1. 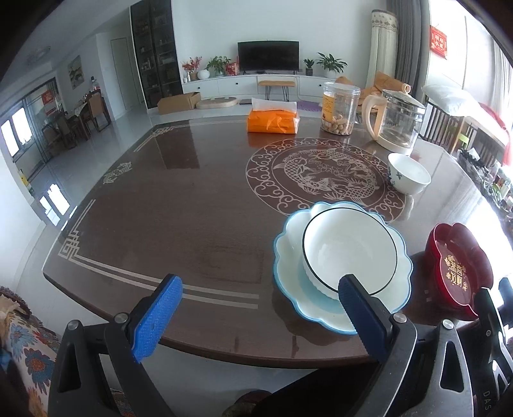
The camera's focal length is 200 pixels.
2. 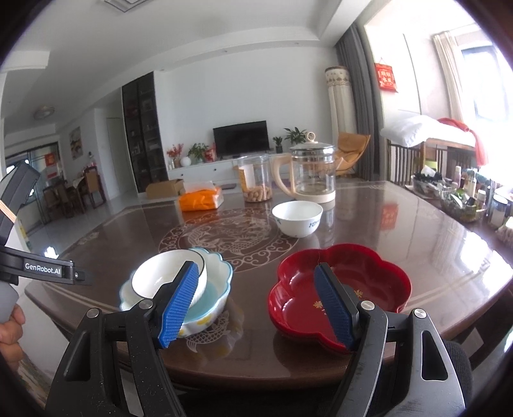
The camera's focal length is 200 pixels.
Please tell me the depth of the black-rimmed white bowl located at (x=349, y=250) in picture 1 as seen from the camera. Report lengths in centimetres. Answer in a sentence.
Relative to the camera, the black-rimmed white bowl located at (x=349, y=250) in picture 1 sits at a depth of 21.1 cm.
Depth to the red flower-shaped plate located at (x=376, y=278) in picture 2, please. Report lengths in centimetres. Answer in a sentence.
The camera sees the red flower-shaped plate located at (x=376, y=278) in picture 2 at a depth of 22.8 cm.
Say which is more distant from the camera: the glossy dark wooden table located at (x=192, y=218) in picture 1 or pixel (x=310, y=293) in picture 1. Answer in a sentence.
For the glossy dark wooden table located at (x=192, y=218) in picture 1 versus pixel (x=310, y=293) in picture 1, the deeper object is the glossy dark wooden table located at (x=192, y=218) in picture 1.
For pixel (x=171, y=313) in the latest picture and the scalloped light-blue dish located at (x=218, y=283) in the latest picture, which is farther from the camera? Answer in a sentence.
Depth comparison of pixel (x=171, y=313) in the latest picture and the scalloped light-blue dish located at (x=218, y=283) in the latest picture: the farther is the scalloped light-blue dish located at (x=218, y=283) in the latest picture.
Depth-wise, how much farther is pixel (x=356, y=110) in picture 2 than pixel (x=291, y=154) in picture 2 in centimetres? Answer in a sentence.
The additional distance from the camera to pixel (x=356, y=110) in picture 2, beyond pixel (x=291, y=154) in picture 2, is 167.8 cm.
